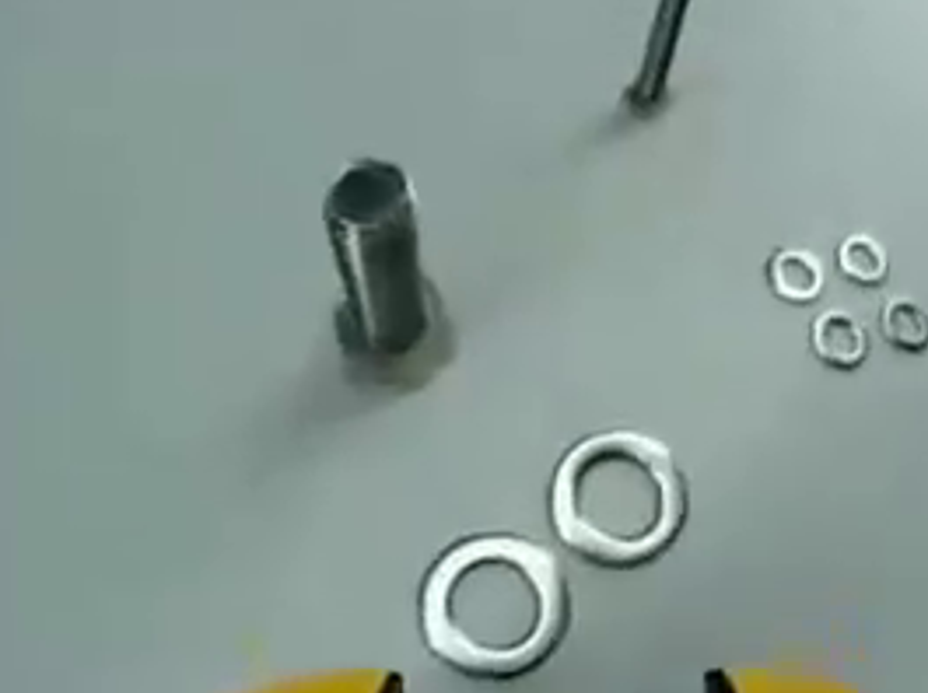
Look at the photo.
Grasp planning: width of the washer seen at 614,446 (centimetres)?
approximately 3.5 cm
